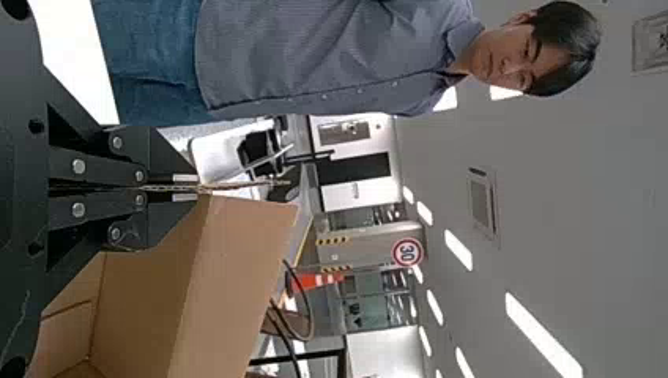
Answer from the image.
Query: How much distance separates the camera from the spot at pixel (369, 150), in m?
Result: 8.079 m
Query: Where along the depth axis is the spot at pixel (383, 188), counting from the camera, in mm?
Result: 8245 mm
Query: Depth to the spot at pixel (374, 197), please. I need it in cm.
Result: 823.6 cm
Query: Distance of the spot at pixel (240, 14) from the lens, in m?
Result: 0.759 m
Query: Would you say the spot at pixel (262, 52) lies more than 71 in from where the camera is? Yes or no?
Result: no
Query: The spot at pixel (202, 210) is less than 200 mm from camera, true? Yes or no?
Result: no
